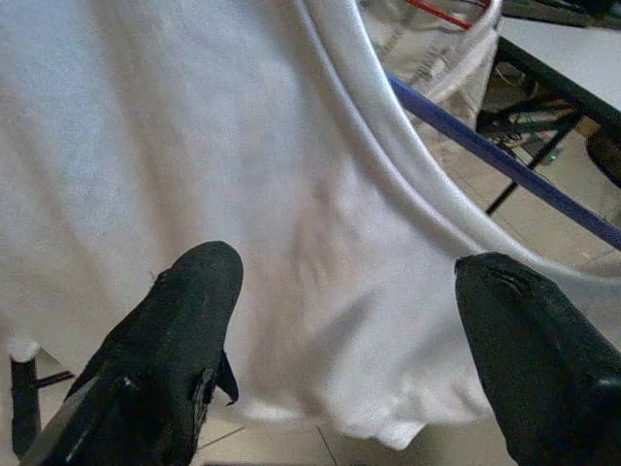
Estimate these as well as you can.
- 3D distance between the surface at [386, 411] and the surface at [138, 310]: 0.218 m
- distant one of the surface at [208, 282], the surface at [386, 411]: the surface at [386, 411]
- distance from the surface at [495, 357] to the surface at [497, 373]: 0.003 m
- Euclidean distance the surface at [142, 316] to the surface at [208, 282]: 0.015 m
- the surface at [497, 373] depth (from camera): 0.080 m
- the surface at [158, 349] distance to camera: 0.061 m
